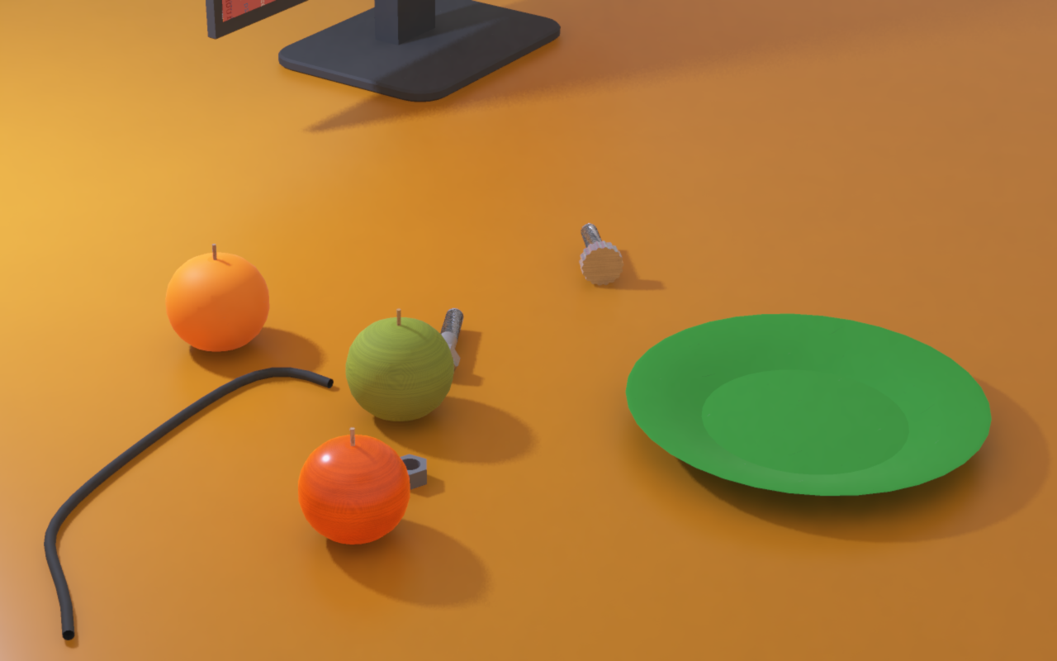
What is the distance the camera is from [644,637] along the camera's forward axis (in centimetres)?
101.2

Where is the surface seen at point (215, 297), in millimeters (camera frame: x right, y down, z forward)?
(-192, -21, 1233)

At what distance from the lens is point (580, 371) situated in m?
1.254

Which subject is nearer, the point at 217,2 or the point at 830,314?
the point at 830,314

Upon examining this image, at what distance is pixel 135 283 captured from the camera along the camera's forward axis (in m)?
1.352

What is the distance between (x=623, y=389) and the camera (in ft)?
4.050

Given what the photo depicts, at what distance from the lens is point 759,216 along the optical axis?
1.462 m

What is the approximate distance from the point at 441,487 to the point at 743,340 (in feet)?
0.790

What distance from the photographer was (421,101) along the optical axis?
1648 millimetres

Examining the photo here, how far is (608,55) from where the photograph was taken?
5.747ft

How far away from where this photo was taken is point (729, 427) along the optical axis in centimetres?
118.8

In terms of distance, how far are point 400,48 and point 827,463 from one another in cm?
71.8

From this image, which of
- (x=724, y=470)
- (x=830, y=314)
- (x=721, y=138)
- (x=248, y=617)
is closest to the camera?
(x=248, y=617)

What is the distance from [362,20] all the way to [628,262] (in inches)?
20.17

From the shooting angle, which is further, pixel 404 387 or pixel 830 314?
pixel 830 314

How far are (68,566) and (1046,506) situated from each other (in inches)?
21.14

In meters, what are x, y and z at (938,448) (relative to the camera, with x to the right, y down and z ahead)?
(0.235, 0.068, 1.155)
